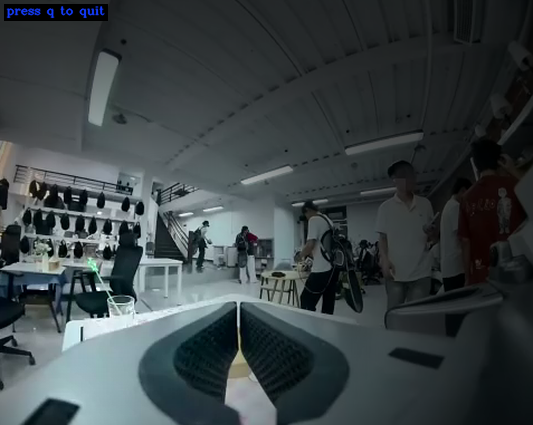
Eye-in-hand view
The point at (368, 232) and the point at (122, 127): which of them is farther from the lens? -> The point at (368, 232).
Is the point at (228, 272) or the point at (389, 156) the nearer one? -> The point at (389, 156).
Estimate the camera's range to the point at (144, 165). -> 3.1 m.
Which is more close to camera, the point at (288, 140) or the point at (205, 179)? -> The point at (288, 140).
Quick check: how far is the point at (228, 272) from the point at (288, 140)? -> 4.1 m.
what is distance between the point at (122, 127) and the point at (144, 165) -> 1.2 m.
